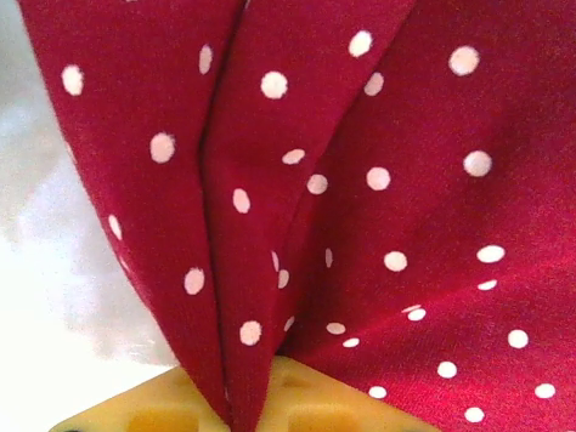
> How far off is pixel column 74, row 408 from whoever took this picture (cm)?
Approximately 10.0 centimeters.
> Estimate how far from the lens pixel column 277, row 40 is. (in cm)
6.5 centimeters.
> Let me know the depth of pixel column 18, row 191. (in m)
Maybe 0.086 meters.
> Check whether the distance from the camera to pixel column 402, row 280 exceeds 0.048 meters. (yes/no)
Yes.
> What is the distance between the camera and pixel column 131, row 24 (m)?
Roughly 0.054 meters from the viewpoint.
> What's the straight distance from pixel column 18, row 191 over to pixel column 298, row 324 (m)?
My estimate is 0.059 meters.
